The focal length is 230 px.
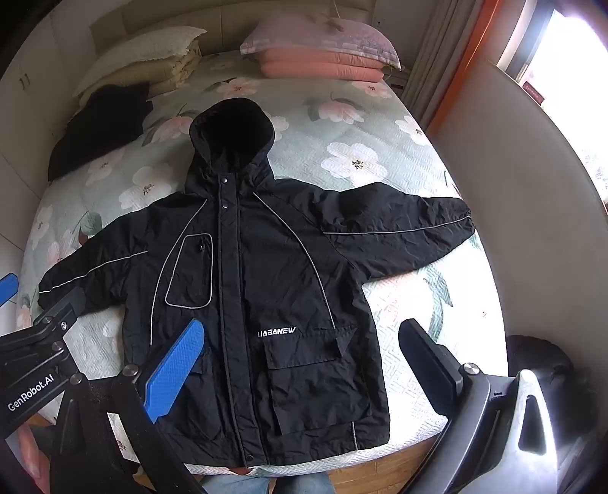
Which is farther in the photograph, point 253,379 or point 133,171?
point 133,171

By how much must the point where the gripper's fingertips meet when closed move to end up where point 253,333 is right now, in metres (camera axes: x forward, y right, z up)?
(0.279, -0.096, -0.117)

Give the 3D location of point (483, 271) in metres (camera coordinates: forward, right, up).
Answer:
(0.529, 0.524, -0.059)

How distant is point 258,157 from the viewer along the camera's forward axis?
544 mm

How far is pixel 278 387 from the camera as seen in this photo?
363 mm

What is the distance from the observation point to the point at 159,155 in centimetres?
60.0

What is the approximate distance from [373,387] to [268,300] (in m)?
0.266

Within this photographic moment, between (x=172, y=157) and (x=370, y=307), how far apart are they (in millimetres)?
697

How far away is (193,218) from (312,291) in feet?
1.033

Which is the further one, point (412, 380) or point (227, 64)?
point (227, 64)

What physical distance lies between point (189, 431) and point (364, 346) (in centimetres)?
39.1

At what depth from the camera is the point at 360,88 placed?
866mm

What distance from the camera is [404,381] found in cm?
39.0

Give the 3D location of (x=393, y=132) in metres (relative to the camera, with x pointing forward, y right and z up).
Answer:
(0.738, 0.330, 0.441)

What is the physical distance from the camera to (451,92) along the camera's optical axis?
999 millimetres

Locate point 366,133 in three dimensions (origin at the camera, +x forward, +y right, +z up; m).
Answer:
(0.712, 0.216, 0.408)

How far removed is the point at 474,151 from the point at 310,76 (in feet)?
3.600

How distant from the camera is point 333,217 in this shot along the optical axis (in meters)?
0.507

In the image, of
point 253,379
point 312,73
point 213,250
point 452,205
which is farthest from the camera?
point 312,73

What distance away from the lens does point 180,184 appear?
0.555 m

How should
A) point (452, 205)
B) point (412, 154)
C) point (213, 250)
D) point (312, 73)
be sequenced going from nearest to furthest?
1. point (213, 250)
2. point (452, 205)
3. point (412, 154)
4. point (312, 73)

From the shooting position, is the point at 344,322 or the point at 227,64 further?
the point at 227,64

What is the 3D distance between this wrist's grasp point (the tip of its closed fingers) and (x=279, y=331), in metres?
0.305

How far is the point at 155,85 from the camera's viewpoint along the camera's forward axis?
2.342ft

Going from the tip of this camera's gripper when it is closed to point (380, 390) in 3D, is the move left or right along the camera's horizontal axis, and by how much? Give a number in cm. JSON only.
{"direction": "right", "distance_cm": 14.3}

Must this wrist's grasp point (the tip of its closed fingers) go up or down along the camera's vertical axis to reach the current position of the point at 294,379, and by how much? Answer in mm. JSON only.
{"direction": "down", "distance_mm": 195}

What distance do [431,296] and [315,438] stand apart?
40.0 cm
